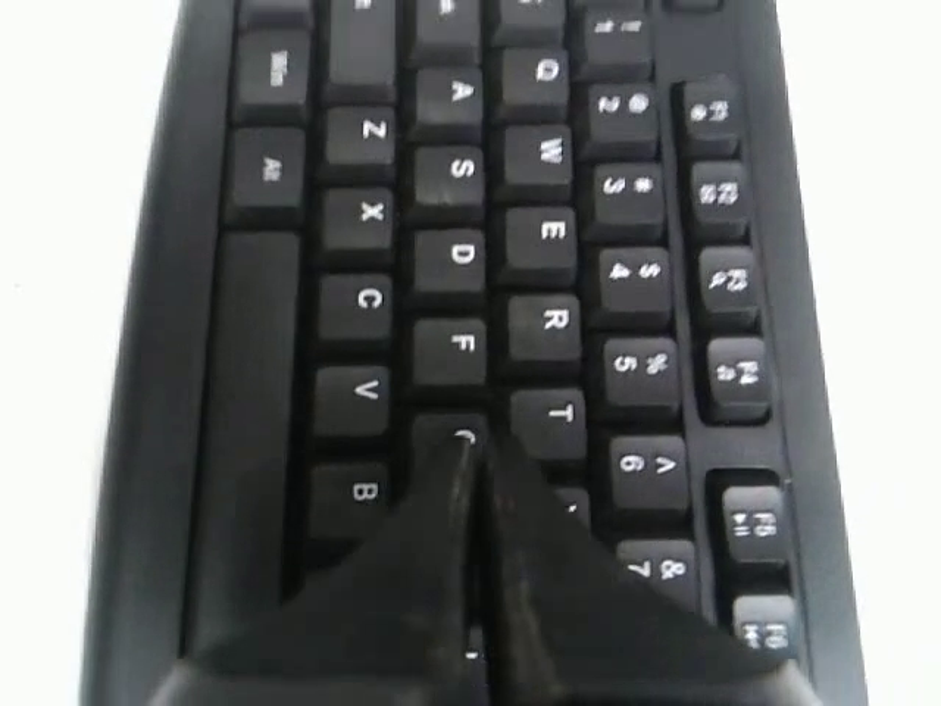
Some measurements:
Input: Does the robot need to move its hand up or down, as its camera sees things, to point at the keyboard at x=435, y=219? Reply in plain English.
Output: To point straight at the keyboard at x=435, y=219, the robot's hand shifts in its camera picture up.
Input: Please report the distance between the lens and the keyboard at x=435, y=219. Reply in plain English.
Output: Measured from the camera, the keyboard at x=435, y=219 is 6.0 inches away.
